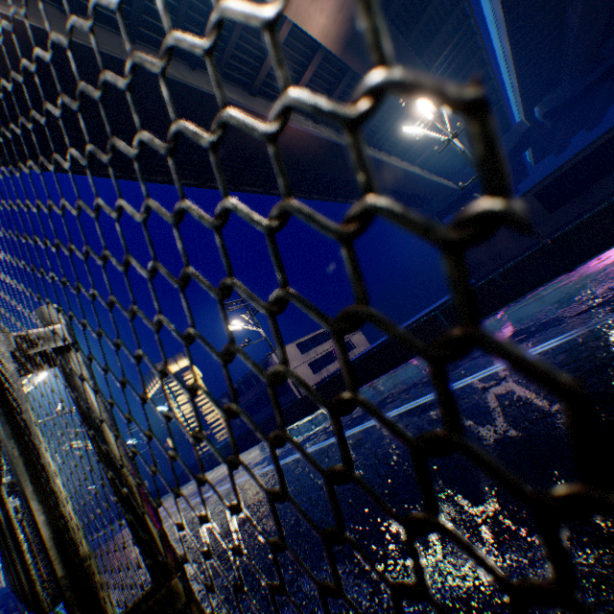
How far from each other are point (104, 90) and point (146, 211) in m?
0.10

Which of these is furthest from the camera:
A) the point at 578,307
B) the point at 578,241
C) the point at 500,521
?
the point at 578,241

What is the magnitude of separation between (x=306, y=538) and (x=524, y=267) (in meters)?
12.3

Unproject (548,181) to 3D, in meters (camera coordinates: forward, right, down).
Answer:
(18.94, 14.88, -7.72)

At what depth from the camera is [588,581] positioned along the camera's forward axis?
1.82m

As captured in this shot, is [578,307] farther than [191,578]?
Yes

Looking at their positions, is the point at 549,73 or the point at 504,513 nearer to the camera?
the point at 504,513

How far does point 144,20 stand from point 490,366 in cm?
1416

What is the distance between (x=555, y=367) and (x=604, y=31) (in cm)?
5023

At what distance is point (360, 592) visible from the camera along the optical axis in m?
2.87

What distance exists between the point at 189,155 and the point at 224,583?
16448 millimetres

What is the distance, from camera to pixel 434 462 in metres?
4.28

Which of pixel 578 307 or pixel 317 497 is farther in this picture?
pixel 578 307

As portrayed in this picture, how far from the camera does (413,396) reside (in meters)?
8.30

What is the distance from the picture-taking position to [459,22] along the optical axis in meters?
18.2

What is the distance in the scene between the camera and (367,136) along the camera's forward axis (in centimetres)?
2245

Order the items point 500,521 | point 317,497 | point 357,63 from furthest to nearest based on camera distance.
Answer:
point 357,63 → point 317,497 → point 500,521

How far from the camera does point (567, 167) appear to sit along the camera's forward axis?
720 inches

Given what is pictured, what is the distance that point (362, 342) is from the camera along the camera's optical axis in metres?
49.8

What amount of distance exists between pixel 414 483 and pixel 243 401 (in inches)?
1619

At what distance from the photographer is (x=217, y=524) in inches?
339

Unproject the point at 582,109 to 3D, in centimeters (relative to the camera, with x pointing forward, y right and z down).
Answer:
(5578, 5012, -3582)

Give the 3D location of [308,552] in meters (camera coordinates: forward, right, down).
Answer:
(4.13, 0.02, 3.30)
